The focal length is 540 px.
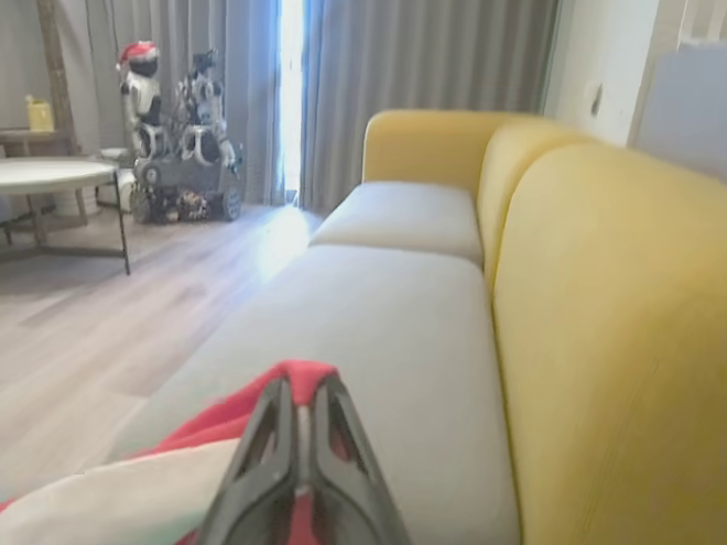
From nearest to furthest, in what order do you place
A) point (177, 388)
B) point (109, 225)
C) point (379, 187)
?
point (177, 388), point (379, 187), point (109, 225)

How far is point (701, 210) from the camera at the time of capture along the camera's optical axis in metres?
0.662

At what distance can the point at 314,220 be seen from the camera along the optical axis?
11.608 ft

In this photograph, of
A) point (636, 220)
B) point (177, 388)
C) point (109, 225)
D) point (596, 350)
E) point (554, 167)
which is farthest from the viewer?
point (109, 225)

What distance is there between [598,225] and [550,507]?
0.370 m

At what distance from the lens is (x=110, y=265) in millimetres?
2482

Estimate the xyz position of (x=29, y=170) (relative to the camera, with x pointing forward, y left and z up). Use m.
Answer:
(2.216, 1.413, 0.442)

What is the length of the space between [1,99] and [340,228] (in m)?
2.430

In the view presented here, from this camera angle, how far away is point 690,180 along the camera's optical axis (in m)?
0.861

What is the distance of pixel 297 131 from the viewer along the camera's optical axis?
3.810 meters

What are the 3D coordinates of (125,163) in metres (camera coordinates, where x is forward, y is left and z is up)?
(3.585, 1.591, 0.732)

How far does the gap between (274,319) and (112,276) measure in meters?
1.572

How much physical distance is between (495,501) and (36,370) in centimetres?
142.5

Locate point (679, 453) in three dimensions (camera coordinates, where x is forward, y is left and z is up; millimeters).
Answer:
(488, -276, -159)

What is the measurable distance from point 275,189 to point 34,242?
1.657 metres

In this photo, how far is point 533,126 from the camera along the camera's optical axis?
2137 millimetres

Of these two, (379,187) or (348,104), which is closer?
(379,187)

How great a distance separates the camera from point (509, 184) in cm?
165.3

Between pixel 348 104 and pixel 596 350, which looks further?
pixel 348 104

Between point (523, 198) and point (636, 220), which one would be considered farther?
point (523, 198)

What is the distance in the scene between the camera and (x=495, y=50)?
3.526 metres

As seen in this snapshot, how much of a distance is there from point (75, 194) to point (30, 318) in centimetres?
155.4

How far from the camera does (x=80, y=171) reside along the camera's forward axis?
2194 millimetres
